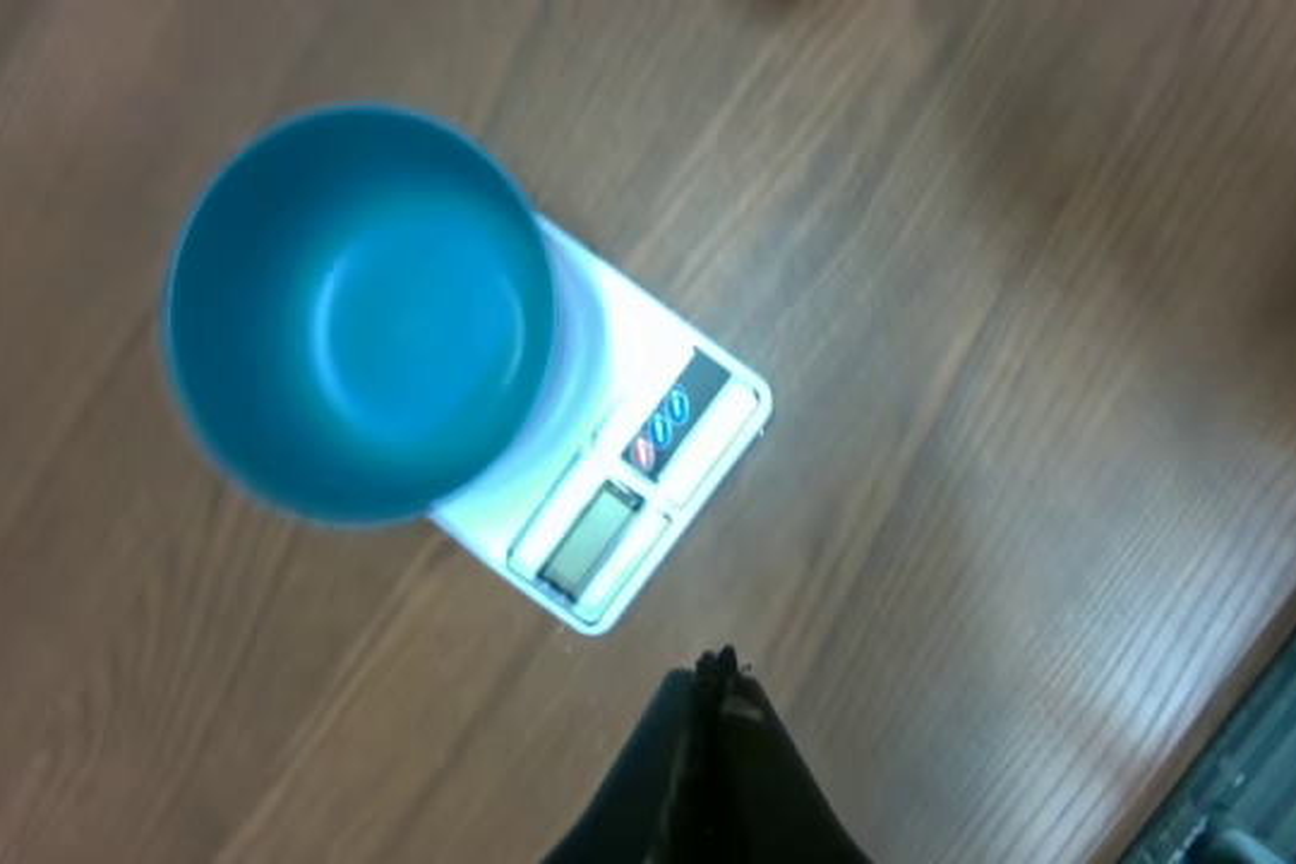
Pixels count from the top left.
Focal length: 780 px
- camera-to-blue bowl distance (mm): 371
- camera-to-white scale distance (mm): 381
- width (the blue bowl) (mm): 164
